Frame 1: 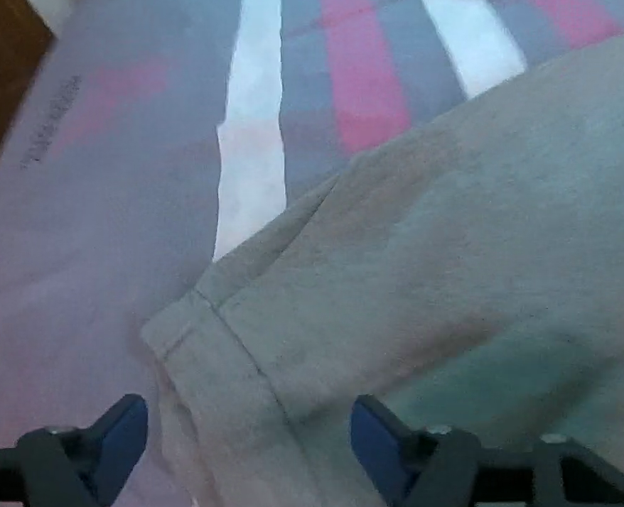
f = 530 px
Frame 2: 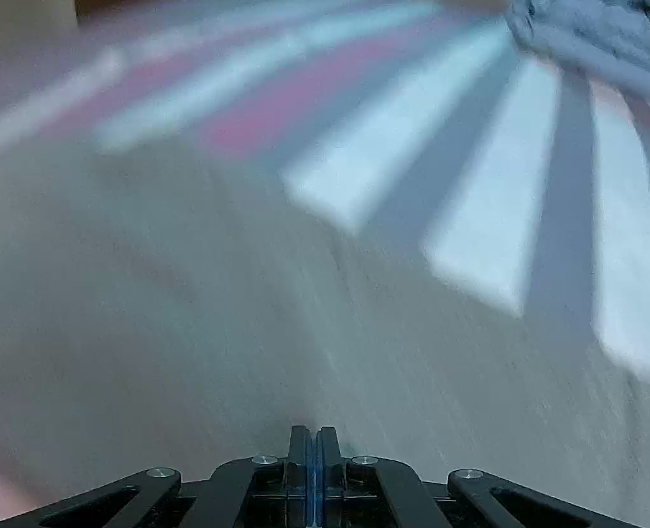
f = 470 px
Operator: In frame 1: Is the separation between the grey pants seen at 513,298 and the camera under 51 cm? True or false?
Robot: true
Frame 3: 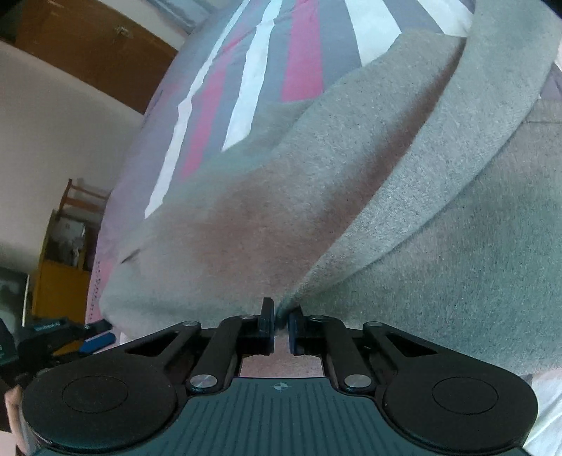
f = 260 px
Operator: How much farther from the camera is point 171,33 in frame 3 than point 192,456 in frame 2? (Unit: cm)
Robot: 111 cm
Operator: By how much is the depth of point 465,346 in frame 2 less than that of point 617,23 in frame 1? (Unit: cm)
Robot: 18 cm
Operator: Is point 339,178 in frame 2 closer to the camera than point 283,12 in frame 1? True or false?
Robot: true
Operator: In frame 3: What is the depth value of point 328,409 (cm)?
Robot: around 5 cm
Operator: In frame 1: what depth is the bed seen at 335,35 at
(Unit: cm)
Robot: around 47 cm
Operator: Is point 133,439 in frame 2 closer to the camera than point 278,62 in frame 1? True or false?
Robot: true
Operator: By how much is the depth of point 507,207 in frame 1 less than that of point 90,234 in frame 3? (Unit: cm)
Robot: 131 cm
